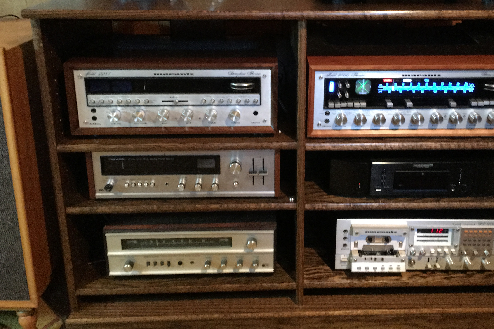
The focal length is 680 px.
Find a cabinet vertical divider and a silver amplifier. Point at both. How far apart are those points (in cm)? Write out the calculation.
Cabinet vertical divider: pixel (300, 162), depth ≈ 157.0 cm
Silver amplifier: pixel (170, 97), depth ≈ 153.3 cm
Gap across the image ≈ 33.1 cm
Depth gap = 157.0 - 153.3 = 3.7 cm
Distance = sqrt(gap across the image^2 + depth gap^2) = sqrt(33.1^2 + 3.7^2) = 33.3 cm
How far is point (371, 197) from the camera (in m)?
1.638
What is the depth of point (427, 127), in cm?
156.9
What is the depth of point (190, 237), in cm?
166.8
